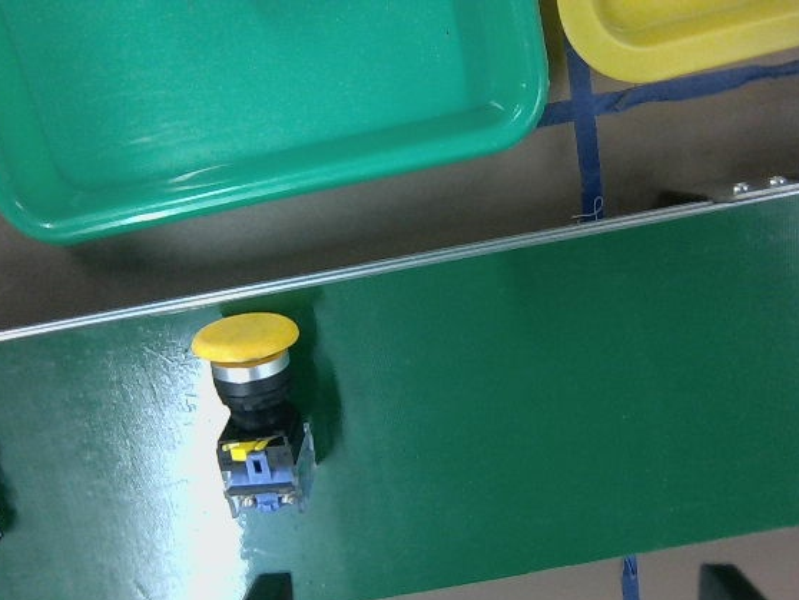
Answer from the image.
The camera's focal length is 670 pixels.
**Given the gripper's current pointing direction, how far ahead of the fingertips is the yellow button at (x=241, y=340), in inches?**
Around 3.6 in to go.

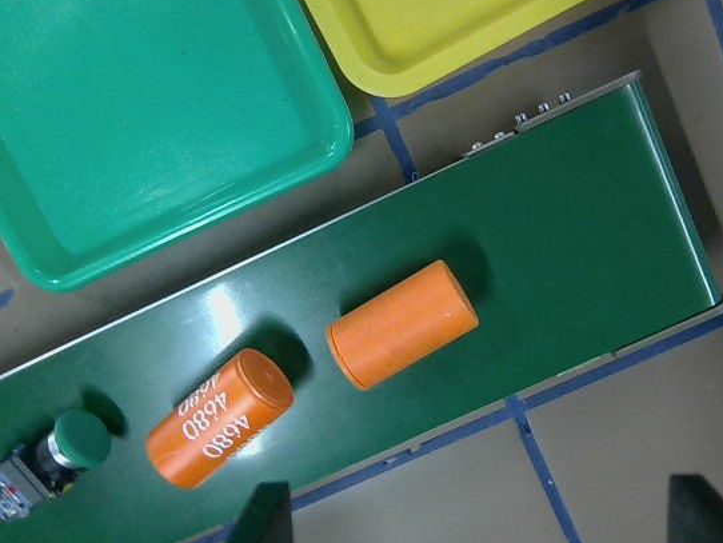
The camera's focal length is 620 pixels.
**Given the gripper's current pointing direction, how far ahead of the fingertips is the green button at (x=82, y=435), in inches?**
Around 8.7 in to go.

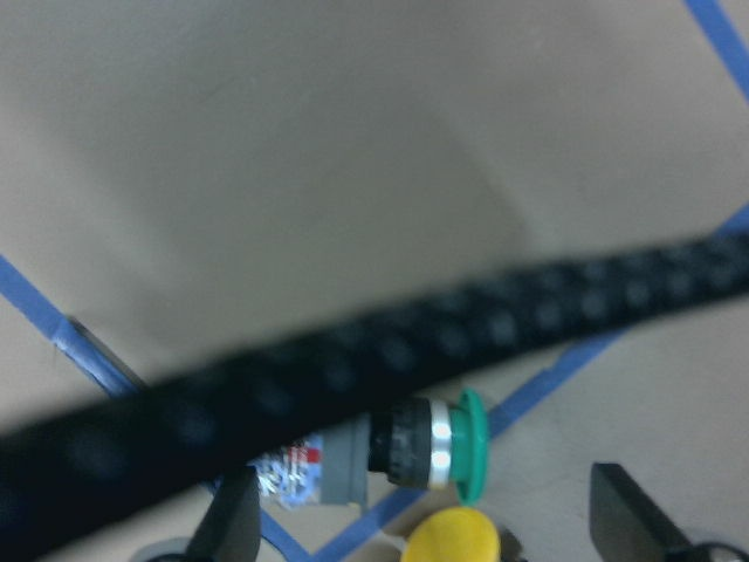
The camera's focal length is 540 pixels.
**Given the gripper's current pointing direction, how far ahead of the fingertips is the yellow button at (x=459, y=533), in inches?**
Around 1.7 in to go.

